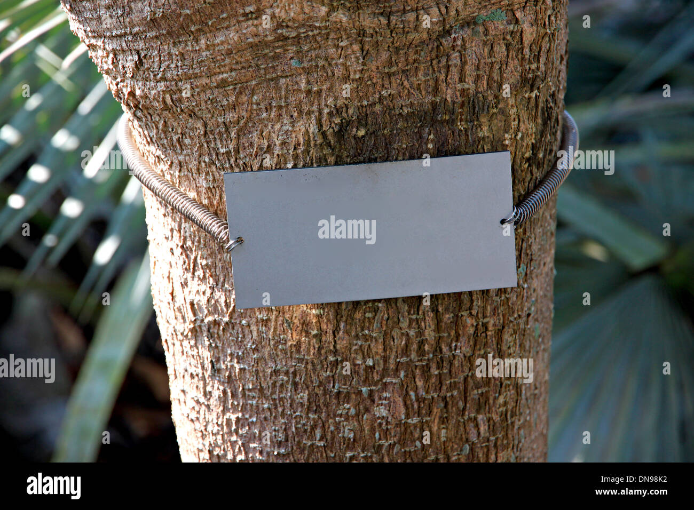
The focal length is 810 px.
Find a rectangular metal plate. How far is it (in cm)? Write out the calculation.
Position in the image: (378, 234)
Edges: (230, 237), (511, 209)
Span in the image = √((511 - 230)² + (237 - 209)²) = 282 px
Physical span ≈ 12.4 cm
Depth = focal length · physical span / span in the image = 810 · 12.4 / 282 = 35.6 cm
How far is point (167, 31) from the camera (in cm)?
33.4
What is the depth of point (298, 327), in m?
0.370
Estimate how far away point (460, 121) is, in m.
0.354
